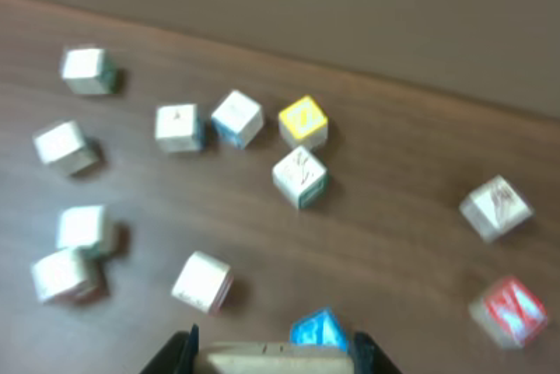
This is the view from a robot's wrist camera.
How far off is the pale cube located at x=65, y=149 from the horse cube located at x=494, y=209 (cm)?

33.9

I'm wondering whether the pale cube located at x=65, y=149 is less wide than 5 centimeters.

Yes.

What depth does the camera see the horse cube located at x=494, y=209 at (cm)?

32.8

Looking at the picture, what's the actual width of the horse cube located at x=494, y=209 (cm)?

3.8

